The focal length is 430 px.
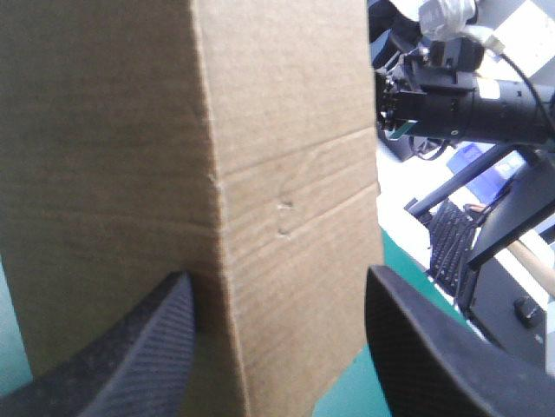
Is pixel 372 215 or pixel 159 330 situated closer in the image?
pixel 159 330

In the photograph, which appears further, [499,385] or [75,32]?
[75,32]

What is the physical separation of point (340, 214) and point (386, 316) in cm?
7.2

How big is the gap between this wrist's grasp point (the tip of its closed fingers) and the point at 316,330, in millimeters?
46

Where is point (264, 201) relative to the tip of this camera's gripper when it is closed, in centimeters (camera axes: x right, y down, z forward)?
(-0.5, -2.7, 0.8)

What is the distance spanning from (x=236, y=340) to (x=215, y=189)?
44 mm

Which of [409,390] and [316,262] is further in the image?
[316,262]

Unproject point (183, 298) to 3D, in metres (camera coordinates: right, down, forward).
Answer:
(-0.022, 0.028, 0.107)

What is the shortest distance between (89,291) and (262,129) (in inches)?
3.16

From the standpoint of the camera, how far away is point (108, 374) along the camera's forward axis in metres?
0.071

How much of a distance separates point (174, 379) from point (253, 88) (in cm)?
7.8

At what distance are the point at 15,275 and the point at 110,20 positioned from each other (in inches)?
4.27

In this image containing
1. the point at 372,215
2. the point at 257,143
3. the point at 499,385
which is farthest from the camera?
the point at 372,215

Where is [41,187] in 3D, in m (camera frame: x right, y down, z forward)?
(-0.077, 0.000, 0.144)

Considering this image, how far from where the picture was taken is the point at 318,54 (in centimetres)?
15.1

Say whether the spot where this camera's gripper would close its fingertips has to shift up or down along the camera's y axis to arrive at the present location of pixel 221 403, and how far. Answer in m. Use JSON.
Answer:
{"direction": "down", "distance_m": 0.032}

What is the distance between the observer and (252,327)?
0.126 m

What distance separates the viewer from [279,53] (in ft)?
0.431

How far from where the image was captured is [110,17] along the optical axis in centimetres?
11.3

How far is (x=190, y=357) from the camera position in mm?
114

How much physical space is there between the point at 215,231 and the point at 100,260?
0.160 feet

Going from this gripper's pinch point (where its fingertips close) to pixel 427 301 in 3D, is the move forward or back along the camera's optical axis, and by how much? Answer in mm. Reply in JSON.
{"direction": "back", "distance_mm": 26}

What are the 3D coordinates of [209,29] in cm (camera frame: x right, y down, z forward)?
(-1.6, -3.9, 10.6)

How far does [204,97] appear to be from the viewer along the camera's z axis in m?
0.106

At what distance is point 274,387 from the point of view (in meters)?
0.137

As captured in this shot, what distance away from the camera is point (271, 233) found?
0.132m

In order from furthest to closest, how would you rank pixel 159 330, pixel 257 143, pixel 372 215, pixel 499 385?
1. pixel 372 215
2. pixel 257 143
3. pixel 159 330
4. pixel 499 385
